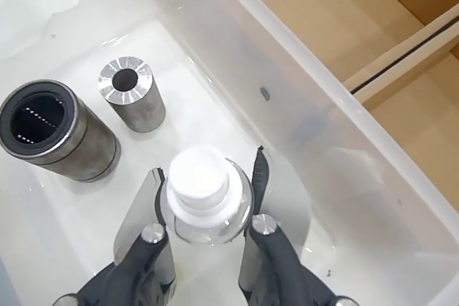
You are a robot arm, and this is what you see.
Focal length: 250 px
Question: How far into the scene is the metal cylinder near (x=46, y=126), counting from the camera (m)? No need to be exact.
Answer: about 0.17 m

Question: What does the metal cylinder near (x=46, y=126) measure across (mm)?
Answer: about 48 mm

